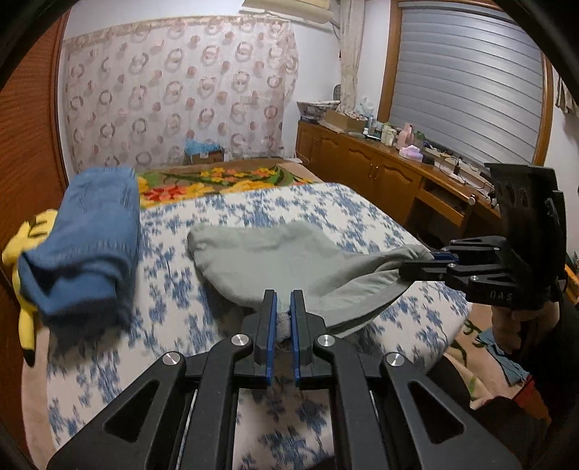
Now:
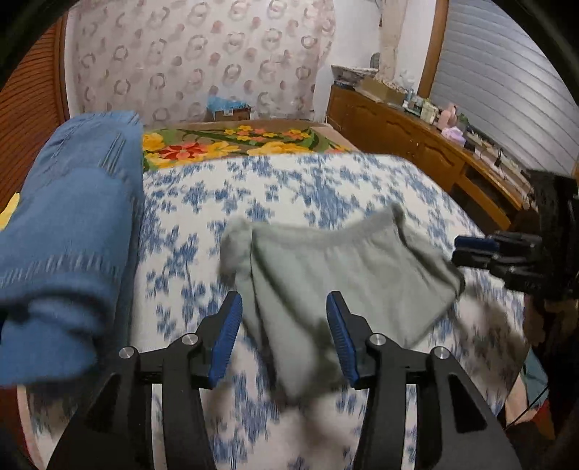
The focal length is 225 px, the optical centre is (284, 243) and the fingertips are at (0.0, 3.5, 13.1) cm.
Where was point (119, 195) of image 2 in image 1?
[131, 219]
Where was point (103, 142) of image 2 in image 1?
[117, 189]
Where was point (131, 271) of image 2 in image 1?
[135, 263]
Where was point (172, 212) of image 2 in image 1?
[158, 234]
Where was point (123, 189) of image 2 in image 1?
[133, 216]
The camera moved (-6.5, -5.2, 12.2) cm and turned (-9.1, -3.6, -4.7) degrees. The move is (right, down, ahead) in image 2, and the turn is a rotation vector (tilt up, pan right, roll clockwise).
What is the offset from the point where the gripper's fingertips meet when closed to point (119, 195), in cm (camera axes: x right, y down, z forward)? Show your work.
In image 1: (131, 219)
Lens distortion: too large to triangulate
Depth by eye ≈ 11.8 cm
Right of the camera ≈ -11.0 cm
Down from the camera ≈ -3.2 cm
Offset = (right, down, depth) - fingertips = (-11.0, -3.2, 11.8) - (0.0, 3.5, 13.1) = (-11.0, -6.7, -1.3) cm
Between the fingers? no
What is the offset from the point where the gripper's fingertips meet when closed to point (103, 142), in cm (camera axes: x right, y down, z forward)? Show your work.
In image 1: (117, 189)
Lens distortion: too large to triangulate
Depth by eye ≈ 12.5 cm
Right of the camera ≈ -14.8 cm
Down from the camera ≈ -8.3 cm
Offset = (right, down, depth) - fingertips = (-14.8, -8.3, 12.5) - (0.0, 3.5, 13.1) = (-14.8, -11.8, -0.6) cm
Between the fingers? no
